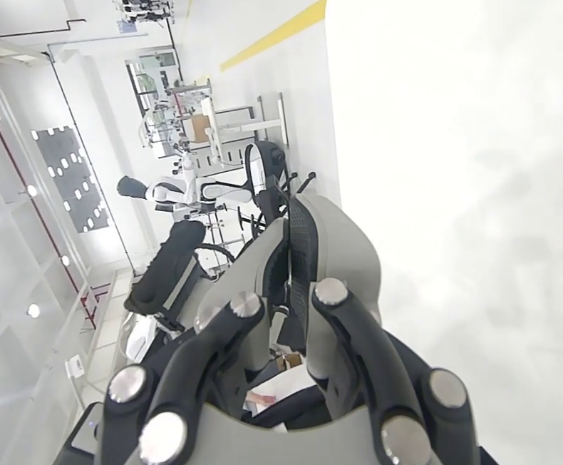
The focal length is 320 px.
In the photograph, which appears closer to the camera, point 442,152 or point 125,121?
point 442,152

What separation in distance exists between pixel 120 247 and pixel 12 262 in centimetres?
195.4

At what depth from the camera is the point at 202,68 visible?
17.700ft

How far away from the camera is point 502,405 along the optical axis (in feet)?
1.17

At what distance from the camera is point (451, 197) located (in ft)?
1.12

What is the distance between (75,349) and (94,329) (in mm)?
566

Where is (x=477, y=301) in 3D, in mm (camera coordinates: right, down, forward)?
(216, 74, 349)

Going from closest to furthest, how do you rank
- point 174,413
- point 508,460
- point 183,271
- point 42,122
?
point 174,413 → point 183,271 → point 508,460 → point 42,122

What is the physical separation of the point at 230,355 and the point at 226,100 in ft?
16.83

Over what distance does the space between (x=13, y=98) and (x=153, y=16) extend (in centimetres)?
309.0

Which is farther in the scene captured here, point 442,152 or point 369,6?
point 369,6

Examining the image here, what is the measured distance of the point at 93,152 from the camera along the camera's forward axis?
6386mm

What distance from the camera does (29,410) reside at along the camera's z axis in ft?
15.28

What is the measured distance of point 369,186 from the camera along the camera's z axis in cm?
49.9

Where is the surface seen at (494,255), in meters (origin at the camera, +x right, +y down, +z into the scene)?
(0.210, 0.022, 0.309)

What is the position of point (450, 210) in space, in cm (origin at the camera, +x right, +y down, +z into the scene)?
(18.8, -2.5, 34.6)

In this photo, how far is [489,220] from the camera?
0.30 meters

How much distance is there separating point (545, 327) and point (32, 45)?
318.75 inches

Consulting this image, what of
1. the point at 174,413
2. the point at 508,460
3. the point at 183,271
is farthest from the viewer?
the point at 508,460

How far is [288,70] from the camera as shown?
232.9cm

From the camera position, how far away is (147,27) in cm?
602.1

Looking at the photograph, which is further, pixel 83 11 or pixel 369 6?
pixel 83 11

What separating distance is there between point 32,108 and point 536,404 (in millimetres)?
8060
